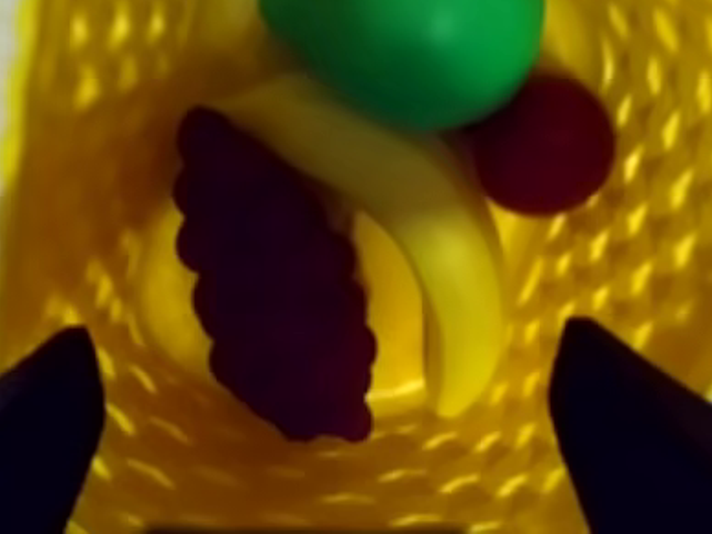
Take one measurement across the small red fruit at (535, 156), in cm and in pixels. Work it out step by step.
Actual size ≈ 4.5 cm
Opposite edges: (487, 196), (601, 103)
Size in the image = √((601 - 487)² + (196 - 103)²) = 147 px
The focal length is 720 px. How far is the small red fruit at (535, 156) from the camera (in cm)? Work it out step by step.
Distance from the camera = focal length · actual size / size in the image = 720 · 4.5 / 147 = 22.0 cm
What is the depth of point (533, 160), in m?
0.205
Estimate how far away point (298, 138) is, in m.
0.208
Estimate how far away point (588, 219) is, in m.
0.226
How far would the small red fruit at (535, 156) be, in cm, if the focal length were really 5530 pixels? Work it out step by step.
Distance from the camera = focal length · actual size / size in the image = 5530 · 4.5 / 147 = 169.3 cm
